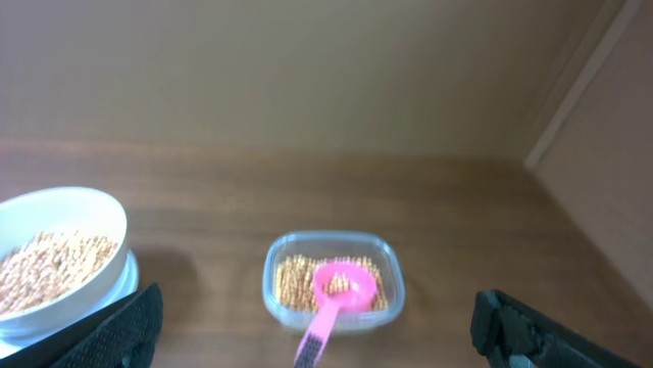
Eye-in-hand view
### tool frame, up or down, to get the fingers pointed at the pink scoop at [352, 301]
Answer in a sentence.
In the tool frame, the vertical direction toward the pink scoop at [352, 301] is down.

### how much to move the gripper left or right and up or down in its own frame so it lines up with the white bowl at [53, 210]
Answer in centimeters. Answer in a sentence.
The sideways and vertical offset from the gripper's axis to the white bowl at [53, 210] is 33.1 centimeters left and 12.4 centimeters down.

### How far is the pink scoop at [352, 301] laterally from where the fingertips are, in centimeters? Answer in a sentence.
The horizontal offset in the image from the tool tip to the pink scoop at [352, 301] is 3.1 centimeters right.

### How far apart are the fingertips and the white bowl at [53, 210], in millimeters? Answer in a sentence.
Measured at the fingertips, my distance to the white bowl at [53, 210] is 448 millimeters.

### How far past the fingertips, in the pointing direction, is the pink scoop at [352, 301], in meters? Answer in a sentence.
The approach depth from the fingertips to the pink scoop at [352, 301] is about 0.203 meters.

